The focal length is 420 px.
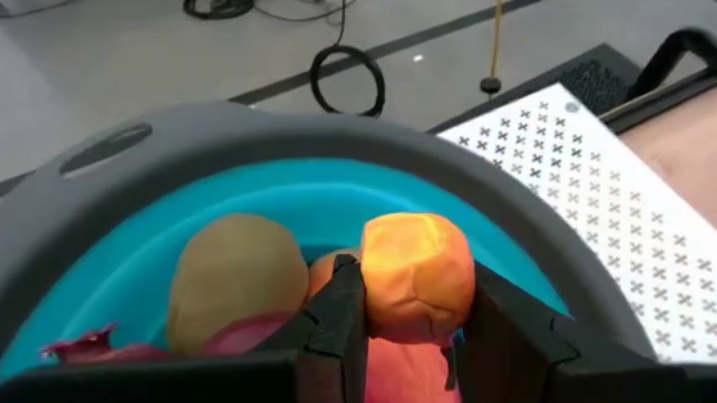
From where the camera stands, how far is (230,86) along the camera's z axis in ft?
5.746

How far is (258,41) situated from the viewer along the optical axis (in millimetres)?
1896

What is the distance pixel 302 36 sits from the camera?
1906 millimetres

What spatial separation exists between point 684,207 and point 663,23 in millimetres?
2197

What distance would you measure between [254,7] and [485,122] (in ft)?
6.793

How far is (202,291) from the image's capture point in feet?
0.451

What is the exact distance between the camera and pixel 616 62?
84.8cm

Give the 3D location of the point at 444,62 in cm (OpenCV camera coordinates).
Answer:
(37.2, -60.0, 177.1)

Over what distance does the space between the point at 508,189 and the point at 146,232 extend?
0.134 m

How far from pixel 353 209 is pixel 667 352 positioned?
0.161 m

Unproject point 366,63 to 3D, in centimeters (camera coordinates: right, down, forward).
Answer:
(3.0, -51.3, 154.5)

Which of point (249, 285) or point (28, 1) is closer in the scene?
point (249, 285)

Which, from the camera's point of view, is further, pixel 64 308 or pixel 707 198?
pixel 707 198

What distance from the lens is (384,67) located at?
1774mm

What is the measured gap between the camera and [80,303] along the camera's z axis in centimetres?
14.7

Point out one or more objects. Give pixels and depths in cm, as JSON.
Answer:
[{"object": "bowl", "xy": [286, 185], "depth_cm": 17.2}]

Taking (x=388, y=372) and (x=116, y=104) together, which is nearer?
(x=388, y=372)

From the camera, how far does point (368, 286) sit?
0.093 metres
